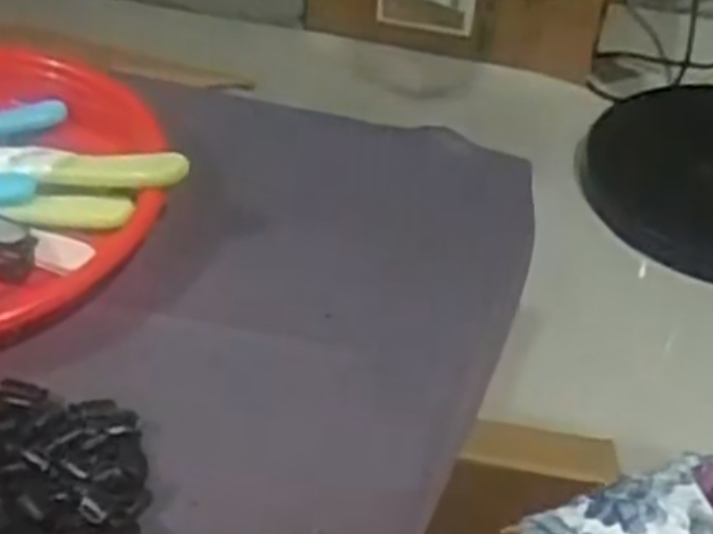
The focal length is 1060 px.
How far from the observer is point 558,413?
1.484 m

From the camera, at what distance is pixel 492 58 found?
6.383 ft

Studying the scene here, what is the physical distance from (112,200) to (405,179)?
175 mm

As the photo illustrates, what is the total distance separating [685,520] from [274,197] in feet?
1.091

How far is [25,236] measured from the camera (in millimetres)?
530

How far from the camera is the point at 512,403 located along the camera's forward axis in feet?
4.793

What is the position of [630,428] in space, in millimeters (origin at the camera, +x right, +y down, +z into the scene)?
(388, 231, 1513)

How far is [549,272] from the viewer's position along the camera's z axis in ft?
4.542

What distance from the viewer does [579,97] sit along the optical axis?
1.898 metres

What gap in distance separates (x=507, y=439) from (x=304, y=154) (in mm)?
345

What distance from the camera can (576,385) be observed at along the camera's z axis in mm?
1472

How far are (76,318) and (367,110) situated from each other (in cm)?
127.7

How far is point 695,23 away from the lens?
2.010 metres

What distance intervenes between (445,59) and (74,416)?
154.1 cm

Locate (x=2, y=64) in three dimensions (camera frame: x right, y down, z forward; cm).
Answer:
(-21.5, -12.2, 64.2)

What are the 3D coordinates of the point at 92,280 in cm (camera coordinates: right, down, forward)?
(-13.3, 0.7, 53.0)

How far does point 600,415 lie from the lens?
1.490 m
